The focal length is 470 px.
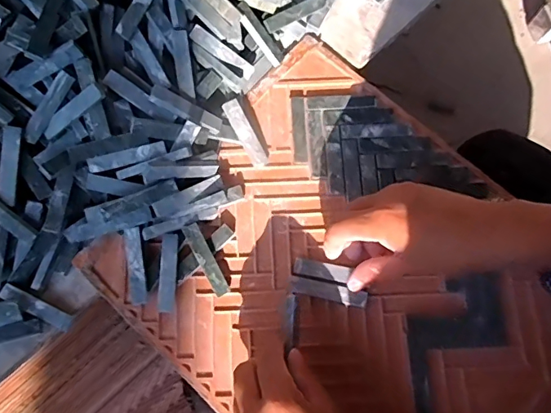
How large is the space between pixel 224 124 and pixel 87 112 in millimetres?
111

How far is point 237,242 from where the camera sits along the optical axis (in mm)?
398

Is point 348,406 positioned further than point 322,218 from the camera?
No

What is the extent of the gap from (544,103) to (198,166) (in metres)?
0.804

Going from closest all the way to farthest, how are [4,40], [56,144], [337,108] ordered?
[4,40] < [56,144] < [337,108]

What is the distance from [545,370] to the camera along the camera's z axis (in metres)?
0.375

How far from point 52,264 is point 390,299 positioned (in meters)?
0.280

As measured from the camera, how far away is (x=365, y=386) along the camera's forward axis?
0.369 m

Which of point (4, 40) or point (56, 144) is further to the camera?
point (56, 144)

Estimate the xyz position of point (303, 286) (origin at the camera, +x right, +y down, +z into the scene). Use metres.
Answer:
(0.022, 0.065, 0.384)

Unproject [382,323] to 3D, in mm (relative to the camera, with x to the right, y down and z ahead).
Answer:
(86, 95, 383)

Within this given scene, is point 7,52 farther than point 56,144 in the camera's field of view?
No

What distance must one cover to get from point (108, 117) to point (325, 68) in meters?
0.199

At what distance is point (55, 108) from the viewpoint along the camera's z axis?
0.359 m

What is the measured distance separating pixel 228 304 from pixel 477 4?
86.0 cm

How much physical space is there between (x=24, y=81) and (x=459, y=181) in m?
0.363

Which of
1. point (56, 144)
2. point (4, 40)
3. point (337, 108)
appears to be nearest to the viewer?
point (4, 40)

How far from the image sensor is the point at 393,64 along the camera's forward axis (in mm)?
912

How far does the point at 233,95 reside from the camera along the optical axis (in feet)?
1.355

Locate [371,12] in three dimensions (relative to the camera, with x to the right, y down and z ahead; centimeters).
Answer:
(9.0, -18.4, 44.9)

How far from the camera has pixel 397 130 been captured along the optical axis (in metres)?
0.417

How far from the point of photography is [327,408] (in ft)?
1.021

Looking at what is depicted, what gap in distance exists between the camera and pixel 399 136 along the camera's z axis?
0.416 m
